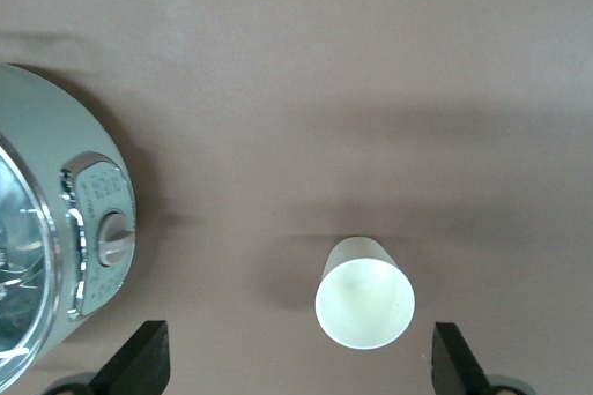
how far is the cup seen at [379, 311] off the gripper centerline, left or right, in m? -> About 0.050 meters right, I think.
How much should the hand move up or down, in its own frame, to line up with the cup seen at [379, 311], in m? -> It's 0.058 meters down in the gripper's frame.
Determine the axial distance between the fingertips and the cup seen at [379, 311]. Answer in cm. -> I'd say 18.0 centimeters.
